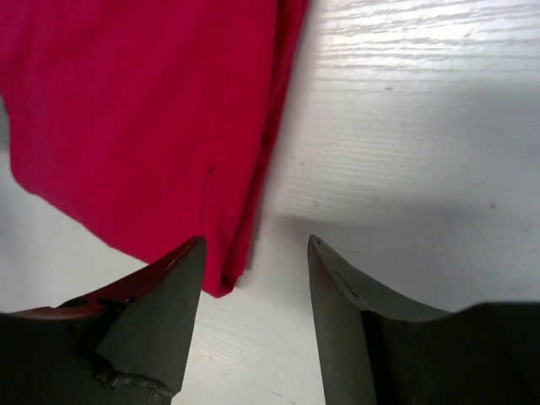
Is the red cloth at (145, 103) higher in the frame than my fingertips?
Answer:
Yes.
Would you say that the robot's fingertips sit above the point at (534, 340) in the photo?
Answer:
Yes.
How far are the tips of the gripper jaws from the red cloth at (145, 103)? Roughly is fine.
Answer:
Approximately 101 millimetres.
